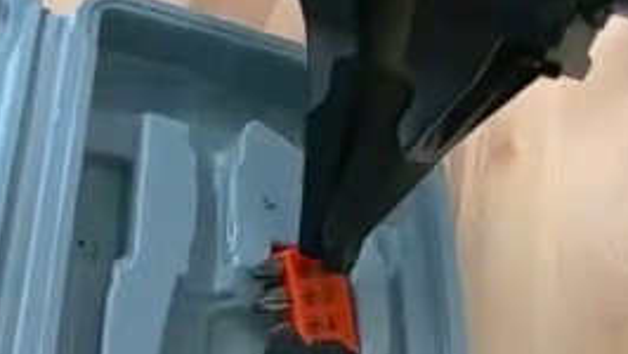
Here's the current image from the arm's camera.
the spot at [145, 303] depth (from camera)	8 in
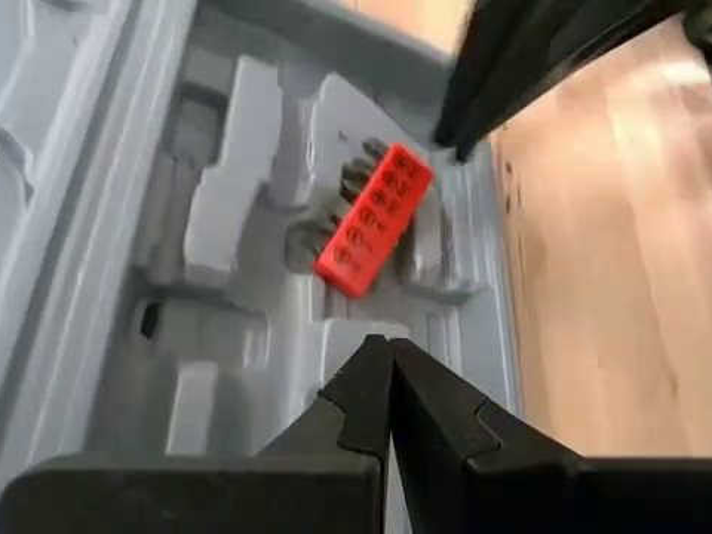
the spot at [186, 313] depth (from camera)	5 in
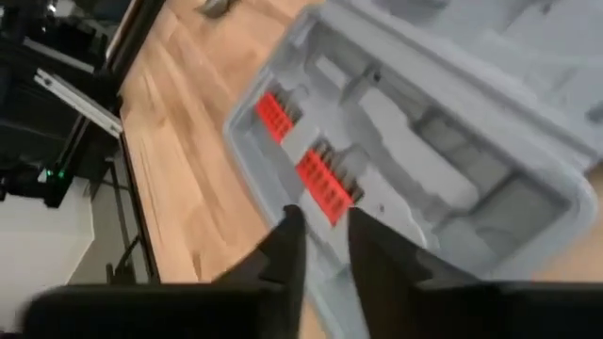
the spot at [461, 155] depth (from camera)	6 in
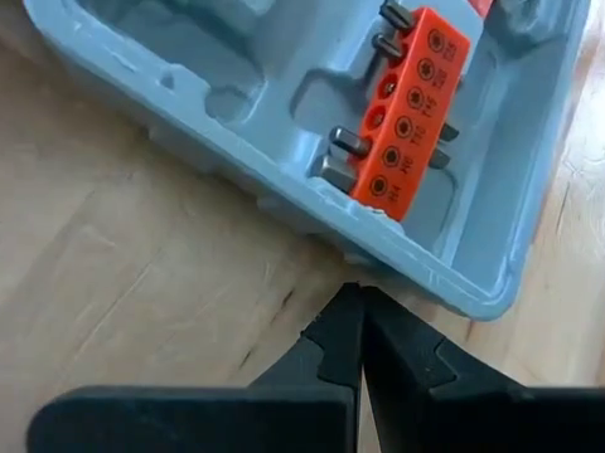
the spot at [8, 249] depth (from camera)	3 in
